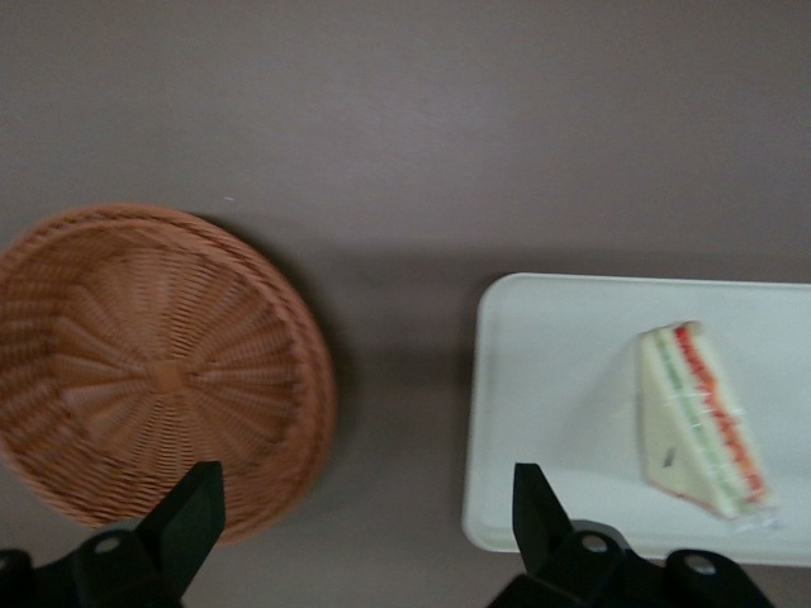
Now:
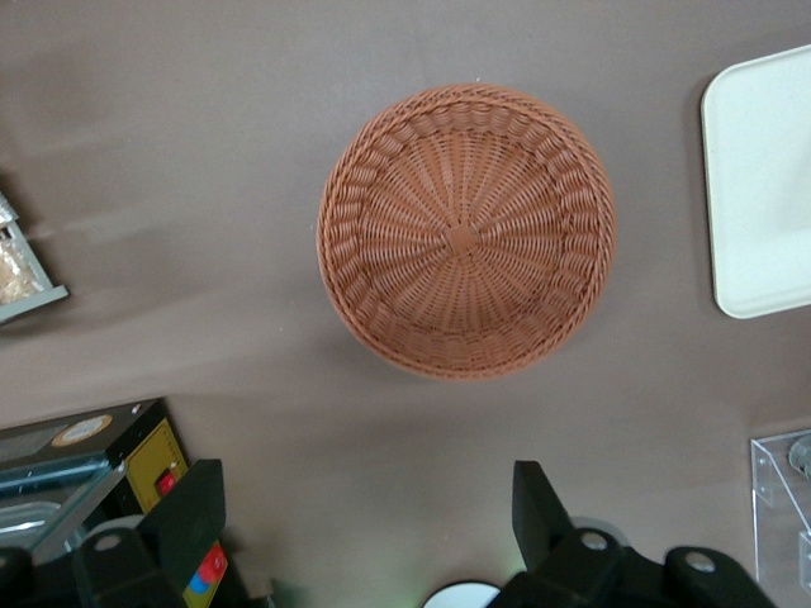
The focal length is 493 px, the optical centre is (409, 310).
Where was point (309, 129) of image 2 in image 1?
[14, 196]
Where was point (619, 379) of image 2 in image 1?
[345, 574]
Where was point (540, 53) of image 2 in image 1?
[305, 191]
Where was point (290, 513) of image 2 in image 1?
out of view
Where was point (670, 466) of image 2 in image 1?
out of view
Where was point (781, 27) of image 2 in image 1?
[582, 246]
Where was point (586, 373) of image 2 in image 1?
[307, 557]
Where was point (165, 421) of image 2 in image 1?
out of view
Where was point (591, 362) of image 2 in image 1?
[315, 548]
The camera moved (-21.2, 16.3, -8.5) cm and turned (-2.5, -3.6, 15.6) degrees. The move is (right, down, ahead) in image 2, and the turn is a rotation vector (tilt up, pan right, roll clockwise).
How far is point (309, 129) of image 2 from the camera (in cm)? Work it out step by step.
Same point in image 1: (14, 196)
Lens distortion: small
Without the rotation = (14, 196) rotated by (2.5, 3.6, -15.6) degrees = (42, 282)
Parallax in x = 42 - 309 = -267 px
Pixels from centre = 42 - 409 = -367 px
Depth = (focal length × move right - pixels from centre × move ahead) / parallax = (493 × (-21.2) - (-367) × (-8.5)) / (-267) = (-10451.6 - 3119.5) / (-267) = -13571.1 / (-267) = 50.8 cm
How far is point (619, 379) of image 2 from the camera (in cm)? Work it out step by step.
Same point in image 1: (345, 574)
Lens distortion: small
Without the rotation = (345, 574) rotated by (2.5, 3.6, -15.6) degrees = (446, 550)
Parallax in x = 446 - 619 = -173 px
Pixels from centre = 446 - 409 = 37 px
Depth = (focal length × move right - pixels from centre × move ahead) / parallax = (493 × (-21.2) - 37 × (-8.5)) / (-173) = (-10451.6 - (-314.5)) / (-173) = -10137.1 / (-173) = 58.6 cm
